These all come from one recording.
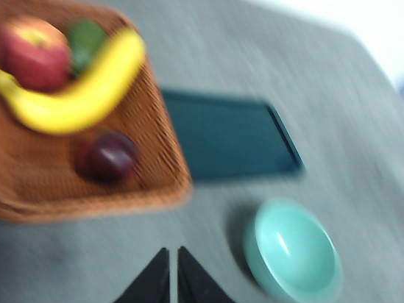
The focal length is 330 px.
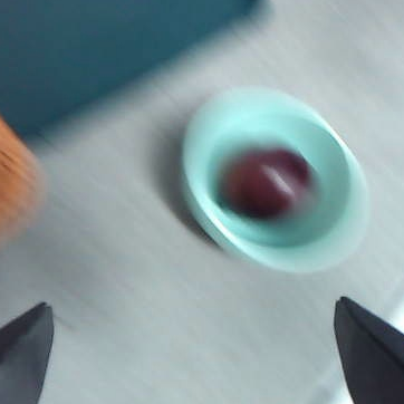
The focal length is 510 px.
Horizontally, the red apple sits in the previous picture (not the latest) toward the left.
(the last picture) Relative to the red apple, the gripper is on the left.
